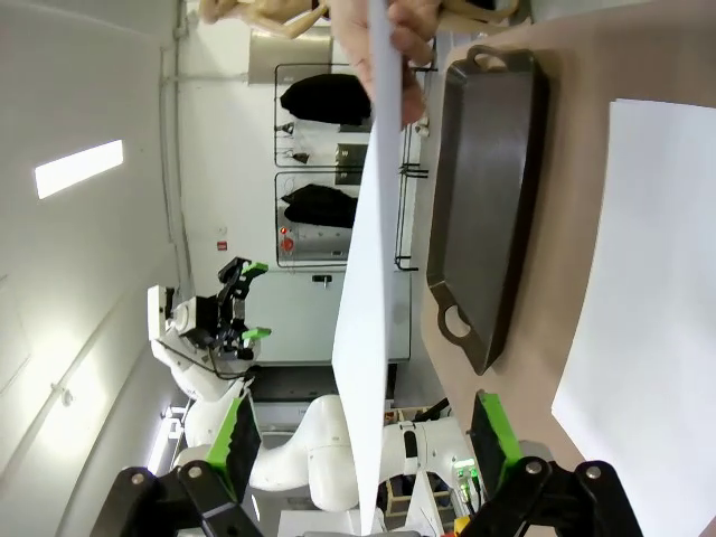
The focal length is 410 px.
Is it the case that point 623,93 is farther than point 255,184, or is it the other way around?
point 255,184

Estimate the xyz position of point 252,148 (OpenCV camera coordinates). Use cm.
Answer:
(-112.9, -137.6, 395.4)

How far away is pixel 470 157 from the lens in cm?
56.8

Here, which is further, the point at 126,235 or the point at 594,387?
the point at 126,235

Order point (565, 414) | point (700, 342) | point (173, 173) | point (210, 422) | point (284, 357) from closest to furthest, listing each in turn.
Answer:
point (700, 342)
point (565, 414)
point (210, 422)
point (173, 173)
point (284, 357)

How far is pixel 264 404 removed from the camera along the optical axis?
5206 millimetres

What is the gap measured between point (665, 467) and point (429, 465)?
2.159 ft

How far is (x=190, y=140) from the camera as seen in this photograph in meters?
3.86

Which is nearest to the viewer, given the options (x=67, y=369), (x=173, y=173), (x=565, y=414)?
(x=565, y=414)

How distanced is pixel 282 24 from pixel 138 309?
265.4cm

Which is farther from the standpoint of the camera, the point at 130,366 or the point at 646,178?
the point at 130,366

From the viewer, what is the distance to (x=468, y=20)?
5.569 ft

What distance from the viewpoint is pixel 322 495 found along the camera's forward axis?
72.9cm

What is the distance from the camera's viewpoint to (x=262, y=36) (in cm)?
342.7

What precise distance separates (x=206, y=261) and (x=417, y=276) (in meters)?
2.46

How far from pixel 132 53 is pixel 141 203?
1366 mm

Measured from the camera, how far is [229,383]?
0.67 m

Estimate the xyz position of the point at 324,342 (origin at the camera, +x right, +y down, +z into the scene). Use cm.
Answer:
(-45.5, 79.2, 508.4)

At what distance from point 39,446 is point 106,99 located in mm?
2426

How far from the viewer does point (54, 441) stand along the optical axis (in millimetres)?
1684

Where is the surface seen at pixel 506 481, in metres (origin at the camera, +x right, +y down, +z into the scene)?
(0.037, 0.051, 0.089)

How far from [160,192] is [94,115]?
143.5 cm

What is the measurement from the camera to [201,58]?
3.49m
